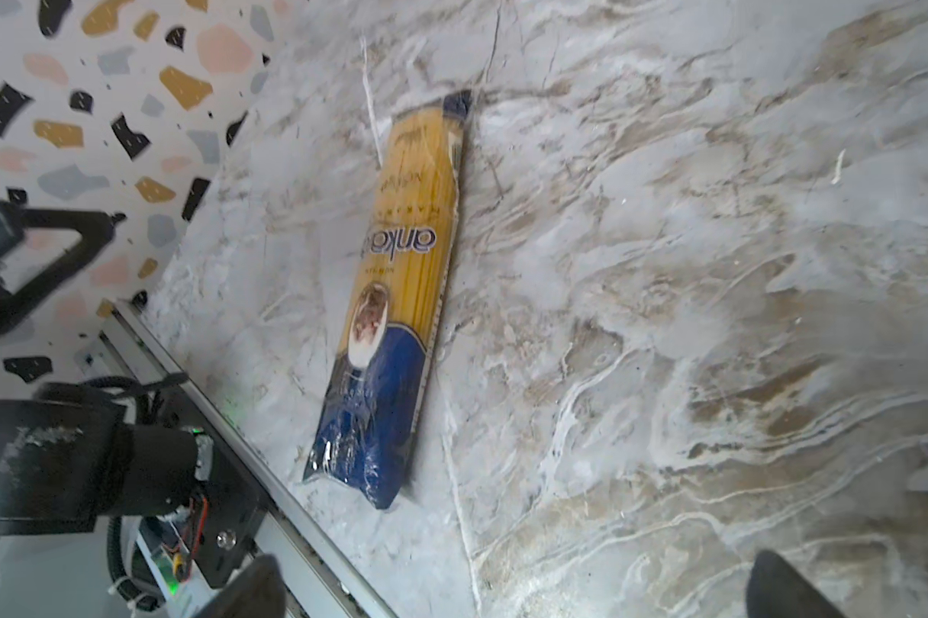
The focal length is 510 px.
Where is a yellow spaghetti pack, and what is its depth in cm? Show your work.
Location: (377, 381)
Endpoints: (351, 486), (451, 94)
Apparent size = sqrt((451 - 351)**2 + (486 - 94)**2) = 405 px
True size ~ 26.0 cm
Distance = focal length * true size / apparent size = 510 * 26.0 / 405 = 32.7 cm
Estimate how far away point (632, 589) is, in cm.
24.2
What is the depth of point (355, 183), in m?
0.458
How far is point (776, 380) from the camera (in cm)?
23.9
